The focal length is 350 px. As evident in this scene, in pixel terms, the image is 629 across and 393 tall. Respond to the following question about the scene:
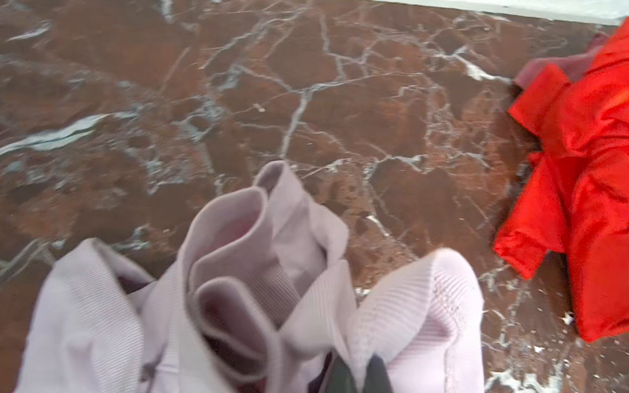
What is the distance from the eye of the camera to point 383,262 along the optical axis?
33.8 centimetres

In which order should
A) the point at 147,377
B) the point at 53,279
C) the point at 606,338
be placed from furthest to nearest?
the point at 606,338 → the point at 53,279 → the point at 147,377

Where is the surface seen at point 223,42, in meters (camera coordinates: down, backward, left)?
(-0.160, -0.399, 0.096)

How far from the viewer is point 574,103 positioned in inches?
12.85

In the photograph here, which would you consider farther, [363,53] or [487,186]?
[363,53]

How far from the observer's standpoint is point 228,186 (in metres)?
0.348

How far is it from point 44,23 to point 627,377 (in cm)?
67.8

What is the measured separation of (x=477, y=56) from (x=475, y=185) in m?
0.179

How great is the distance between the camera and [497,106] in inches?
16.30

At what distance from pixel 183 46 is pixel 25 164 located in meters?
0.172

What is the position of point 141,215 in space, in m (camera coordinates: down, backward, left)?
(0.014, -0.332, 0.146)

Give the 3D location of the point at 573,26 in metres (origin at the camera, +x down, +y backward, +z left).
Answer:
(-0.248, -0.480, -0.406)

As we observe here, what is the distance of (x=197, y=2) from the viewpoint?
1.350 feet

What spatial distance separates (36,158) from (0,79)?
85mm

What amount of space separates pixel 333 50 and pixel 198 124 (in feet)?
0.571

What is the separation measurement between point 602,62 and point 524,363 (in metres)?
0.295

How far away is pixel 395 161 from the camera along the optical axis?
374mm

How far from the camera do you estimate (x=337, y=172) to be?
363 mm

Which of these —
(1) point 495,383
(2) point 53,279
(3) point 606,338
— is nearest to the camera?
(2) point 53,279

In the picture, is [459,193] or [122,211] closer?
[122,211]

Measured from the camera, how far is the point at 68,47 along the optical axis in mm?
377

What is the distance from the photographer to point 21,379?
10.43 inches

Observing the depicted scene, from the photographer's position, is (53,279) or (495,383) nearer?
(53,279)
